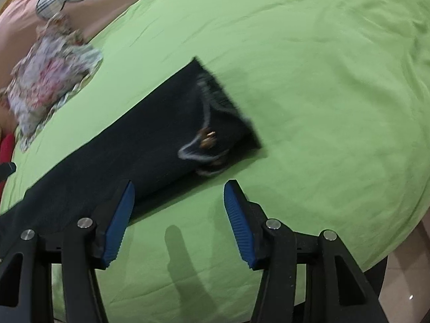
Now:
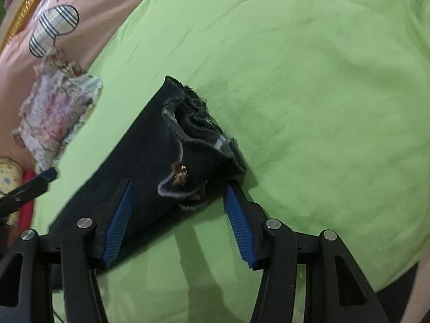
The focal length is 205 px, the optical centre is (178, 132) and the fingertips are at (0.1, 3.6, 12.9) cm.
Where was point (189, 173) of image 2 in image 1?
[217, 139]
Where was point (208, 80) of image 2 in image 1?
[227, 69]
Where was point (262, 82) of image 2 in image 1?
[280, 79]
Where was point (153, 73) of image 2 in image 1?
[164, 56]
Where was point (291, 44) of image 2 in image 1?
[308, 55]
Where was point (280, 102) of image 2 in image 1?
[295, 98]
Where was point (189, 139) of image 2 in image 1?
[221, 109]
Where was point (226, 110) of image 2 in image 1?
[244, 96]
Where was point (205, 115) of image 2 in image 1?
[227, 96]
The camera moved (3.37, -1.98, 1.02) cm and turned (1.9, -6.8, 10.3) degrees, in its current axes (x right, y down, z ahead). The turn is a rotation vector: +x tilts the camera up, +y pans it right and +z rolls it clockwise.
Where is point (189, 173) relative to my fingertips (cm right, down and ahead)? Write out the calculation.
Same point in image 1: (217, 139)
Lens distortion: small
Corrected for the turn = (217, 139) rotated by (-1.9, 6.8, -10.3) degrees = (244, 137)
Shift in x = 244 − 189 = 55 px
Pixels from centre = 244 − 178 = 66 px
Depth = (focal length × move right − pixels from centre × move ahead) ÷ shift = (205 × 3.37 − 66 × 1.02) ÷ 55 = (690.85 − 67.32) ÷ 55 = 623.53 ÷ 55 = 11.3 cm
Right of the camera = (x − centre x) × depth ÷ focal length = (189 − 178) × 11.3 ÷ 205 = 0.6 cm
Down from the camera = (y − centre y) × depth ÷ focal length = (173 − 132) × 11.3 ÷ 205 = 2.3 cm
From the fingertips = (right, down, depth) − fingertips = (0.6, 2.3, 11.3) − (0.1, 3.6, 12.9) = (0.5, -1.3, -1.6) cm
Between the fingers? maybe
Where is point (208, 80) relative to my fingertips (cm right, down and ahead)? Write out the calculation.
Same point in image 1: (227, 69)
Lens distortion: small
Corrected for the turn = (227, 69) rotated by (-1.9, 6.8, -10.3) degrees = (241, 64)
Shift in x = 241 − 208 = 33 px
Pixels from centre = 241 − 178 = 63 px
Depth = (focal length × move right − pixels from centre × move ahead) ÷ shift = (205 × 3.37 − 63 × 1.02) ÷ 33 = (690.85 − 64.26) ÷ 33 = 626.59 ÷ 33 = 19.0 cm
Right of the camera ≈ 2.8 cm
Down from the camera ≈ -5.0 cm
From the fingertips = (right, down, depth) − fingertips = (2.8, -5.0, 19.0) − (0.1, 3.6, 12.9) = (2.7, -8.6, 6.1) cm
Between the fingers? no
